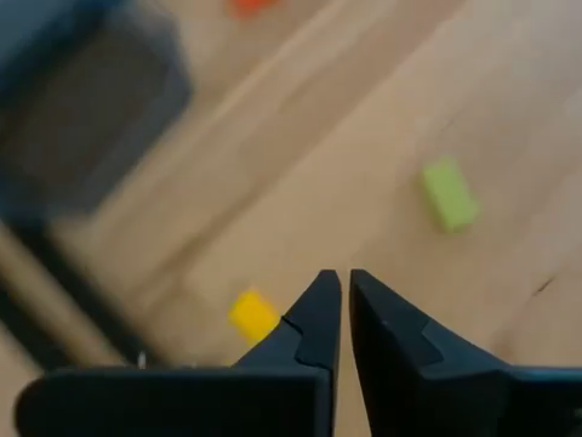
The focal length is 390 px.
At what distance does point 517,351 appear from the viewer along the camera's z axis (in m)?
0.343

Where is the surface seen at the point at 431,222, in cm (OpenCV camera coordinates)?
(13.0, 0.4, 36.0)

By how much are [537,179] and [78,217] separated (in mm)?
426

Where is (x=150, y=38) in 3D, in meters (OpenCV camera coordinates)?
(-0.136, -0.175, 0.386)

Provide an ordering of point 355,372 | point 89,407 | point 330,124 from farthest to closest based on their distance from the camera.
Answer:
point 330,124 → point 355,372 → point 89,407

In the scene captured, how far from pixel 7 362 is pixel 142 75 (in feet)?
0.928

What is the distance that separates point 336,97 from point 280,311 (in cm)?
20.7

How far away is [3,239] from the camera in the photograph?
349mm

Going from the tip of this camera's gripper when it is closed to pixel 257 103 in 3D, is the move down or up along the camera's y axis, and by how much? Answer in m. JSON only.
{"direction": "up", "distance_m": 0.129}

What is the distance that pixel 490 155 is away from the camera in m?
0.368

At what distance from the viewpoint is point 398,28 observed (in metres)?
0.386

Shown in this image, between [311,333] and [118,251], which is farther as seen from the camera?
[118,251]

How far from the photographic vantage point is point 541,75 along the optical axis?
1.239ft

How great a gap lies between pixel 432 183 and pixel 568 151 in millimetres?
143

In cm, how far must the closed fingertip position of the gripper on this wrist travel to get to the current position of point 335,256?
24.9

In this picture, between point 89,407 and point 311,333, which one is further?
point 311,333

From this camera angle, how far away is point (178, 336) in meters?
0.346

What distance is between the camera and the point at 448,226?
35.1 cm

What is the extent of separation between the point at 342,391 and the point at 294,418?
0.334 metres

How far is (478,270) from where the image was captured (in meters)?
0.354

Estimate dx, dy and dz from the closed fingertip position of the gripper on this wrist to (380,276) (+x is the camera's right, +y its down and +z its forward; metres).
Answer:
(0.068, 0.032, 0.245)

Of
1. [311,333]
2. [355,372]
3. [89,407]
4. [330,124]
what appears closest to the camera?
[89,407]

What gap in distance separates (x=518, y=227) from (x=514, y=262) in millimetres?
33

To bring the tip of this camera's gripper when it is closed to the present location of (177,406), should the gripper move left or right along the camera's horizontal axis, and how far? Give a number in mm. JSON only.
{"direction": "left", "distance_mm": 23}

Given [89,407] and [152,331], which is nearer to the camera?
[89,407]

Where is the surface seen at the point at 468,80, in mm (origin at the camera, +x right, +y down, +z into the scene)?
(173, -134, 378)

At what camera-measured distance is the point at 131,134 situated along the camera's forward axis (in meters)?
0.324
